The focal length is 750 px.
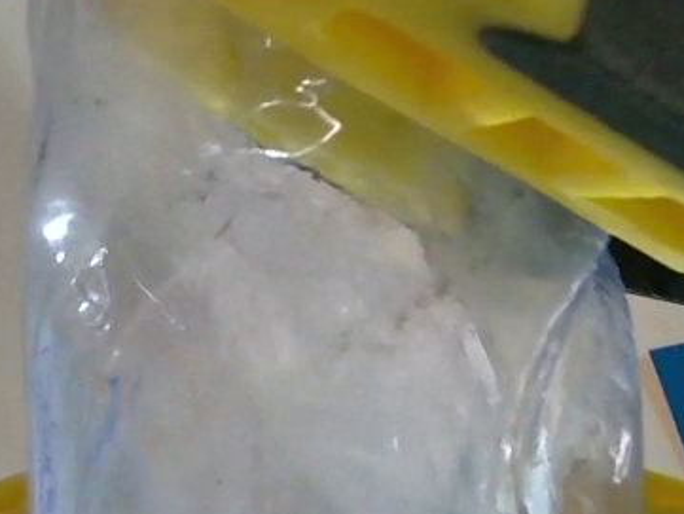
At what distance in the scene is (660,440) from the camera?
0.670m

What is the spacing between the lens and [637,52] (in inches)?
1.44

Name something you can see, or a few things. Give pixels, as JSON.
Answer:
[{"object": "crumpled clear plastic bottle", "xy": [321, 395]}]

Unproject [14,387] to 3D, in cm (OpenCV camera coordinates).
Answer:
(-10.7, 4.3, 24.2)

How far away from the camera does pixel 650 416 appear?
0.667 metres

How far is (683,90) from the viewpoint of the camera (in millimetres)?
37

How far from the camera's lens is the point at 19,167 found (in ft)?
0.872

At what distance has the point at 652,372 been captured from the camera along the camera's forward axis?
0.651 metres

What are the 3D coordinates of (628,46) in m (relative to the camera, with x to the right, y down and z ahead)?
(0.014, -0.010, 0.037)

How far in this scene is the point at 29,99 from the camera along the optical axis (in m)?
0.278

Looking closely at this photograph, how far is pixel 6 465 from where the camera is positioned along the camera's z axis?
233mm
